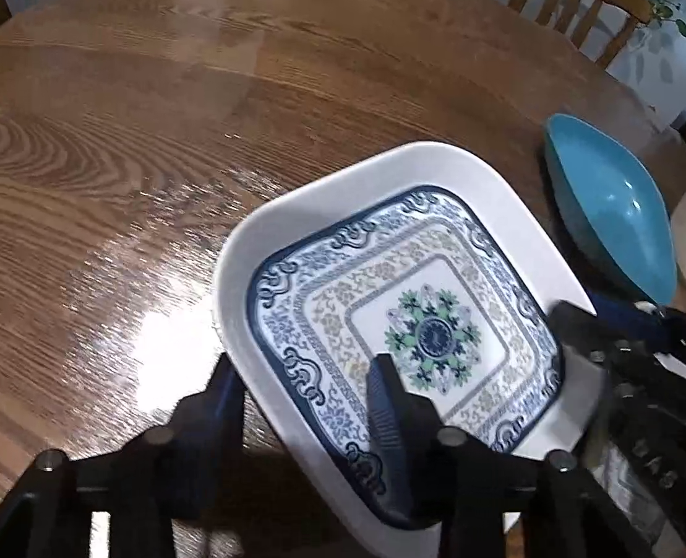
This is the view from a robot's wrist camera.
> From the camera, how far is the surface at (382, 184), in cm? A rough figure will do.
17 centimeters.
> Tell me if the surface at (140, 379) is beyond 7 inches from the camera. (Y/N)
N.
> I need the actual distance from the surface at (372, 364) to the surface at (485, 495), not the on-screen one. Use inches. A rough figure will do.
3 inches.
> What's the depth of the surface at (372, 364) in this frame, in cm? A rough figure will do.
13 centimeters.
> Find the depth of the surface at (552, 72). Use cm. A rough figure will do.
31 centimeters.
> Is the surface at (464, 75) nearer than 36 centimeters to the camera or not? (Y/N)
Y.
